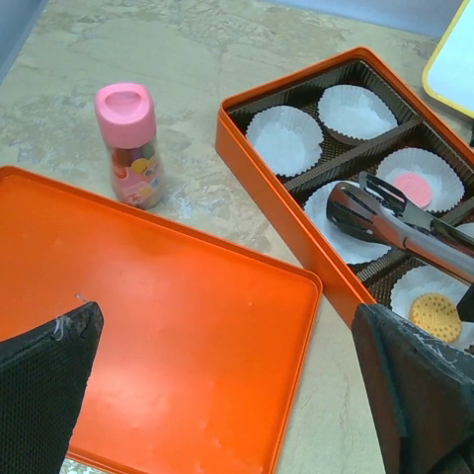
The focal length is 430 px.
Claim one: the pink cookie at pixel <420, 192> sits left of the orange lid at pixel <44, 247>. Claim two: the pink cookie at pixel <420, 192> sits right of the orange lid. Which claim is false, the second claim or the first claim?
Answer: the first claim
To shrink the gap between the pink cookie at pixel <420, 192> and the orange lid, which way in the picture should the pink cookie at pixel <420, 192> be slid, right or left?
Answer: left
Pick the item nearer the photo's right edge: the round orange cookie at pixel <434, 315> or the pink-capped bottle at pixel <125, 118>?
Answer: the round orange cookie
Is the sign of range_to(the pink-capped bottle at pixel <125, 118>) minus range_to(the pink cookie at pixel <420, 192>) negative or positive?
Answer: negative
